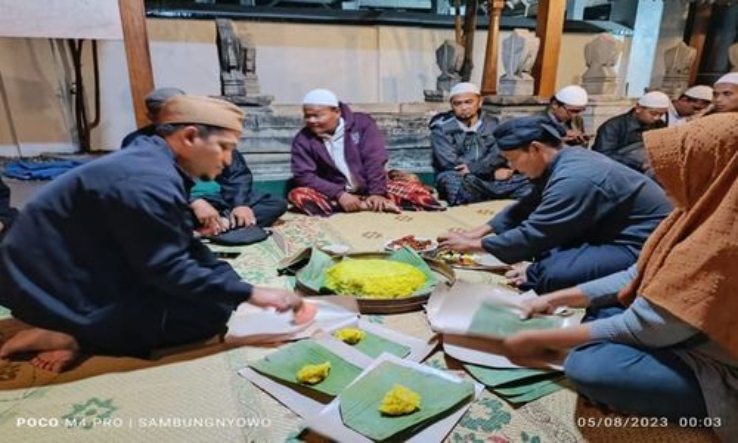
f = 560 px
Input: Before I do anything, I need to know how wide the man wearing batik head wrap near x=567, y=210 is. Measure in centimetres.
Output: 49 cm
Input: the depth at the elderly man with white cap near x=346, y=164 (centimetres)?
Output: 304 cm
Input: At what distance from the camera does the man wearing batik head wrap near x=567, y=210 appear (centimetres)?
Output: 168 cm
